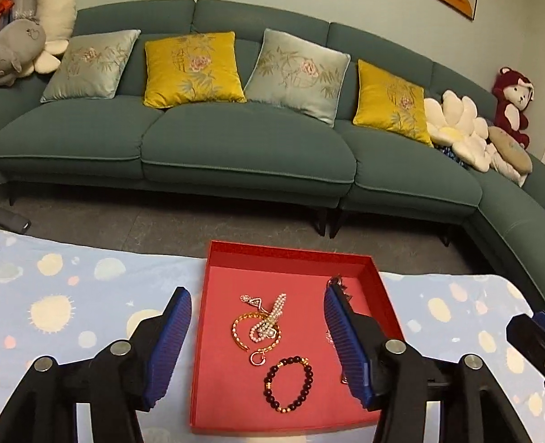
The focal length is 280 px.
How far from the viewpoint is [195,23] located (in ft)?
3.69

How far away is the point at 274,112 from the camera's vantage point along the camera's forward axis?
42.15 inches

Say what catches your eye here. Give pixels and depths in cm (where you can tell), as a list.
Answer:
- dark bead bracelet (288, 384)
- light blue cloth (31, 349)
- red tray (212, 372): 26.9 cm
- green sofa (212, 136): 83.7 cm
- pearl strand (269, 317)
- orange bangle (244, 333)

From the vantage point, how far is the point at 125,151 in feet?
2.52

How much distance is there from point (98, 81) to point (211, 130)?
620 mm

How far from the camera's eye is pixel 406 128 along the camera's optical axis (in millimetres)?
1156

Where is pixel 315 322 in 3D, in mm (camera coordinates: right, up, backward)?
(57, -133, -352)

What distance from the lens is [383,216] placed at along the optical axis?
1357mm

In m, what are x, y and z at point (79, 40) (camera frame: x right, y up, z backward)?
(-0.929, 0.895, -0.914)

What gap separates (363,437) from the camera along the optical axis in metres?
0.23

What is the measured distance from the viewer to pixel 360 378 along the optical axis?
0.07 meters

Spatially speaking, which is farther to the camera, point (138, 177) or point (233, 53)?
point (233, 53)

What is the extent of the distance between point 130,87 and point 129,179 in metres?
0.54

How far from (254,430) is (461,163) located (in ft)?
4.68

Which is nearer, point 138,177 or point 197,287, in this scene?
point 197,287

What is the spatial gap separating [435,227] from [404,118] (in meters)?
0.65

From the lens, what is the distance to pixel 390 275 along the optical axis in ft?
1.47

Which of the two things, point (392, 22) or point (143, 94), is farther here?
point (392, 22)
